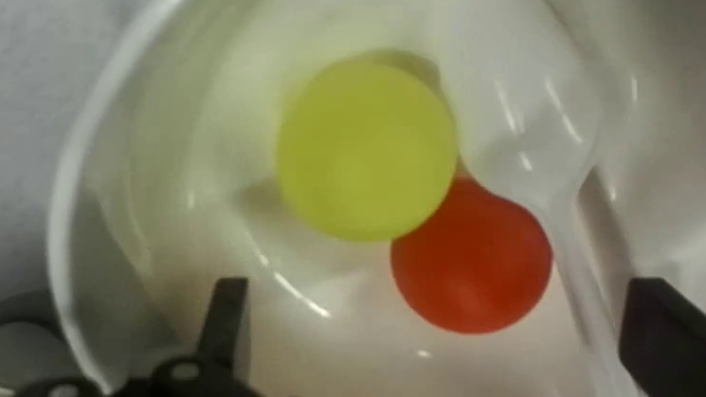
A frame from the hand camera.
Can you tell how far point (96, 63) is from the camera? 6.8 inches
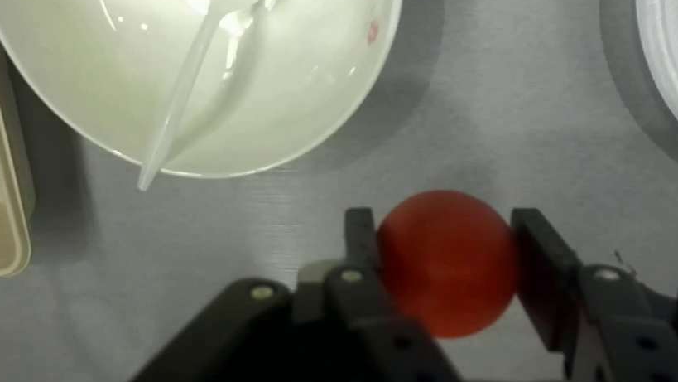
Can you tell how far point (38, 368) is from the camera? 18.1 inches
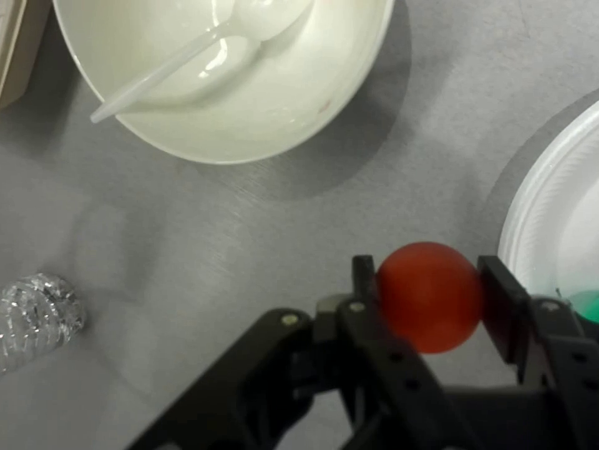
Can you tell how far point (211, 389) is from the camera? 3.8 inches
